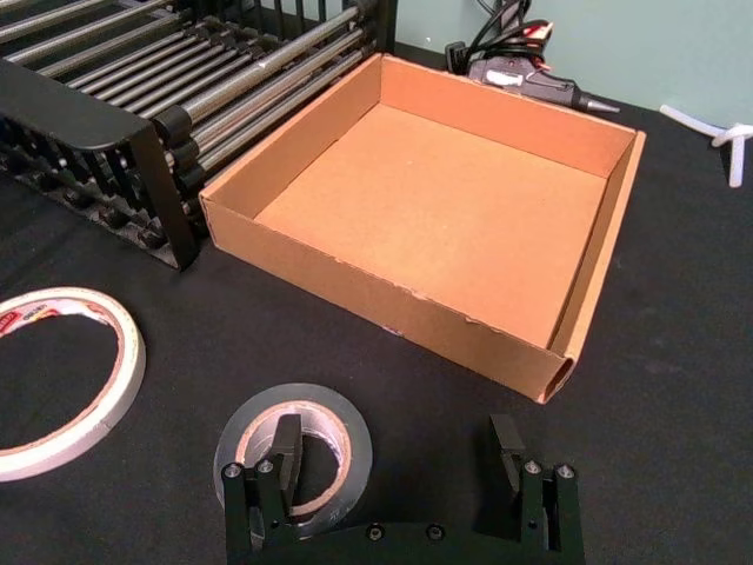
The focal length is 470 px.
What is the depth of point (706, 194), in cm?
32.5
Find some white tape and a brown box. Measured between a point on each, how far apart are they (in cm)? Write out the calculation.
White tape: at (21, 462), depth: about 18.1 cm
Brown box: at (448, 206), depth: about 30.3 cm
Gap in the image plane: about 22.3 cm
Depth gap = 30.3 - 18.1 = 12.2 cm
Distance = sqrt(gap in the image plane^2 + depth gap^2) = sqrt(22.3^2 + 12.2^2) = 25.4 cm
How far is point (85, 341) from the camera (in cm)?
22.8
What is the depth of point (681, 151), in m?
0.359
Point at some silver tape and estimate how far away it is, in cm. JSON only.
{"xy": [331, 418], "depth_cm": 19.5}
